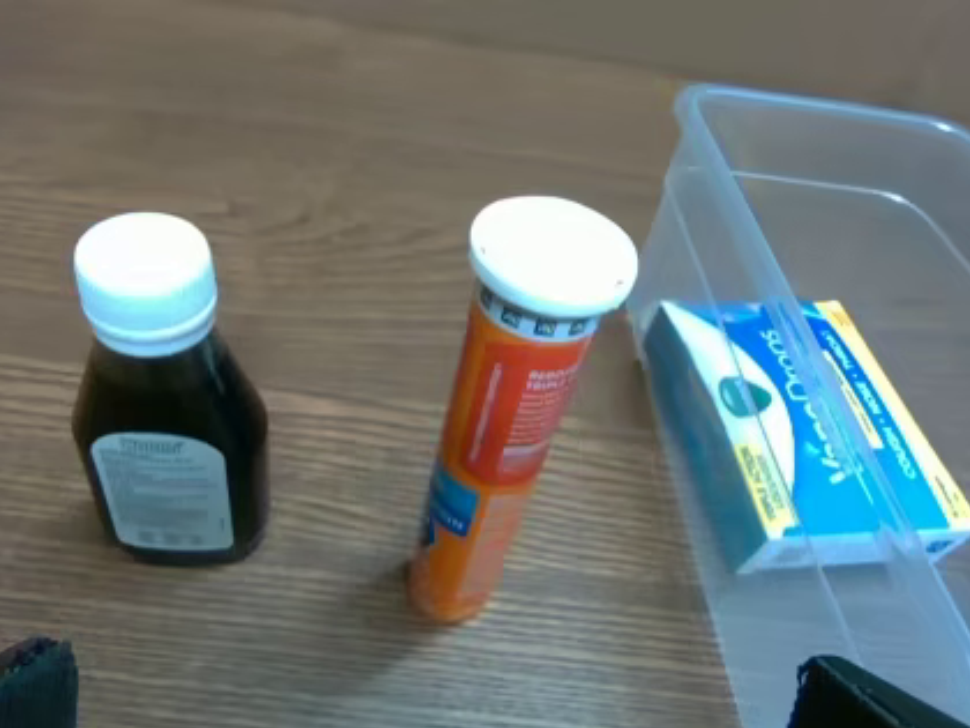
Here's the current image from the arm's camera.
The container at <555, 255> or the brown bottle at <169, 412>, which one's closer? container
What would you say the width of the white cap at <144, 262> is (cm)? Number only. 2.9
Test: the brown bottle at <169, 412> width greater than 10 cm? No.
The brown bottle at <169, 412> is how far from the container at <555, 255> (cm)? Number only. 10.2
